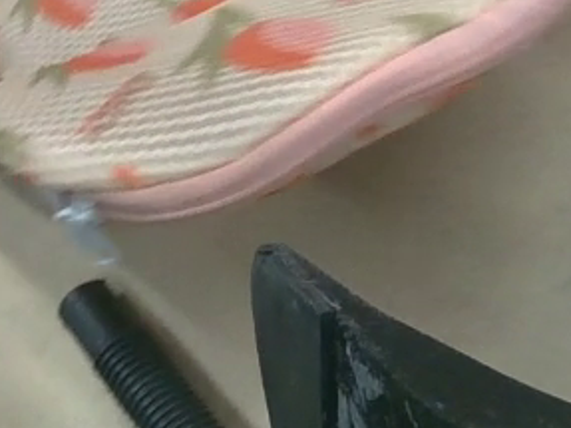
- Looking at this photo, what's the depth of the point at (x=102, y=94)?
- It's 18.6 cm away.
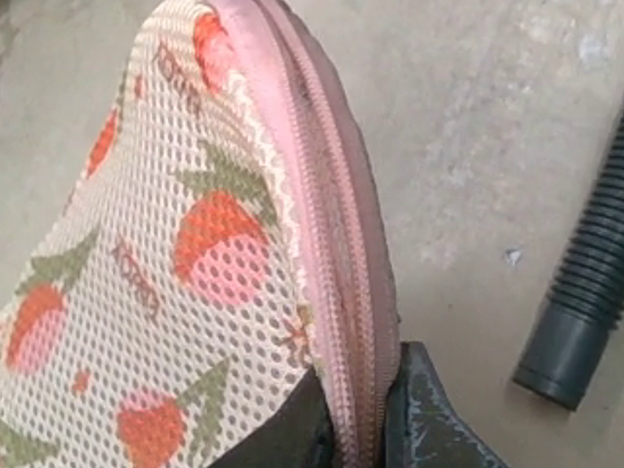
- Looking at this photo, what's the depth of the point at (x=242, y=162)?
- It's 15.3 cm away.
